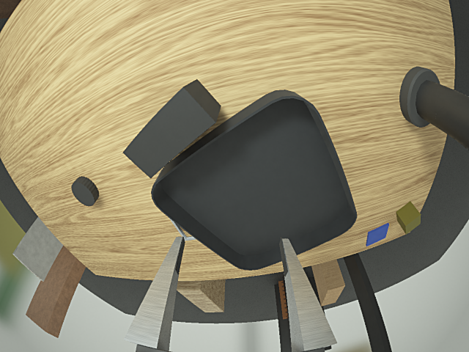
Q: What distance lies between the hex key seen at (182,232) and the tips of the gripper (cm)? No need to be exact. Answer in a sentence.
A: Right now, the hex key seen at (182,232) is 22 centimeters from the gripper tips.
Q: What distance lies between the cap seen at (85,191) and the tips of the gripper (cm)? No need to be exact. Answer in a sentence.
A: Right now, the cap seen at (85,191) is 28 centimeters from the gripper tips.
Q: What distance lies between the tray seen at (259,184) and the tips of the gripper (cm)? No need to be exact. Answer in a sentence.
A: Right now, the tray seen at (259,184) is 14 centimeters from the gripper tips.
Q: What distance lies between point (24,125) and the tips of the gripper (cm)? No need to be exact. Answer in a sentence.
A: Right now, point (24,125) is 42 centimeters from the gripper tips.
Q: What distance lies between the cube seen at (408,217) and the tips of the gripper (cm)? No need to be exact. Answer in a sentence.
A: Right now, the cube seen at (408,217) is 39 centimeters from the gripper tips.
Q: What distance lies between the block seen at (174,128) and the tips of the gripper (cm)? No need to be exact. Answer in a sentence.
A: Right now, the block seen at (174,128) is 11 centimeters from the gripper tips.
